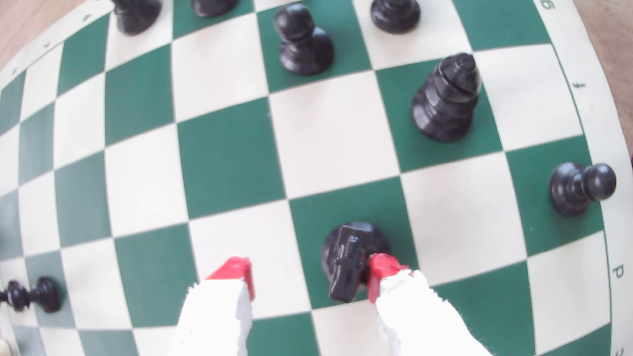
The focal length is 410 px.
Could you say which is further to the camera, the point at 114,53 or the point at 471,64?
the point at 114,53

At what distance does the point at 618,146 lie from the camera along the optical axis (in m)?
0.119

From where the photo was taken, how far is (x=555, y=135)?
0.405ft

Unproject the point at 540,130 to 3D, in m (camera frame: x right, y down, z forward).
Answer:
(0.073, -0.020, 0.124)

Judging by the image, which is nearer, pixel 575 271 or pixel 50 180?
pixel 575 271

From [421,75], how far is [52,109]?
0.171 meters

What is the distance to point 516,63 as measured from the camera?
0.421ft

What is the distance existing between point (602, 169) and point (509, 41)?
2.46 inches

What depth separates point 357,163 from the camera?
13.0 cm

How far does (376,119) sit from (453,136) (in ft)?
0.084

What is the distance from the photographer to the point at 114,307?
5.29 inches

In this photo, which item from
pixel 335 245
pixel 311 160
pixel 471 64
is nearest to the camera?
pixel 471 64

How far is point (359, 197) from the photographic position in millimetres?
129

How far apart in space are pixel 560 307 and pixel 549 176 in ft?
0.154

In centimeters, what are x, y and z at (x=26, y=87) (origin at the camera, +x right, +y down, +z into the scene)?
(-17.6, -5.7, 15.8)

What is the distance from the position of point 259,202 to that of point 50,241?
110 millimetres

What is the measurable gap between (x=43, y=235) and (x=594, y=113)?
0.801 ft

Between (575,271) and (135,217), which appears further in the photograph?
(135,217)

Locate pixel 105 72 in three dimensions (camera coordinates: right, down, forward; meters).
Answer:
(-0.102, -0.052, 0.149)

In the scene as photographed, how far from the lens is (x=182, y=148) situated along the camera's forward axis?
13.9 centimetres

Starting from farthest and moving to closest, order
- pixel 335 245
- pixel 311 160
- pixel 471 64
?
1. pixel 311 160
2. pixel 335 245
3. pixel 471 64

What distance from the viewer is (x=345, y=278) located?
0.103m

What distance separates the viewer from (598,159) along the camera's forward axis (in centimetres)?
12.0
